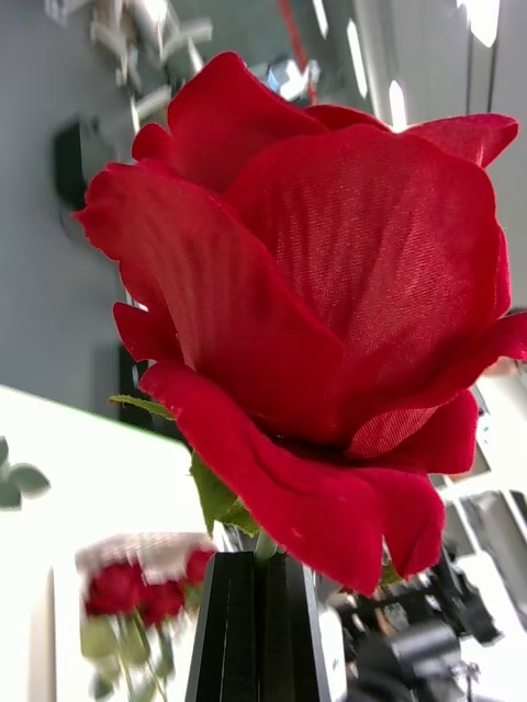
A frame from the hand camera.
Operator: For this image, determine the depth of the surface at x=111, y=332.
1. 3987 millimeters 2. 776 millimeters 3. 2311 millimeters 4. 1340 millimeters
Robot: 3
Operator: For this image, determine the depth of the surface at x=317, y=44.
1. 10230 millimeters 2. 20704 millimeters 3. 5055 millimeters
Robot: 3
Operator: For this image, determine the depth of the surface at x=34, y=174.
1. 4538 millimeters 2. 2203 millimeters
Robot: 2
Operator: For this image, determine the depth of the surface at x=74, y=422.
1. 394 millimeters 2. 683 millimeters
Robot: 2
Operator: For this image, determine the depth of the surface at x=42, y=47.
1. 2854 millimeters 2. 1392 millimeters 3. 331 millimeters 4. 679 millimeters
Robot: 1
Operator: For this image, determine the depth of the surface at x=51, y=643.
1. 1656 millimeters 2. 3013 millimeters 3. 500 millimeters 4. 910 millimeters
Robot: 3
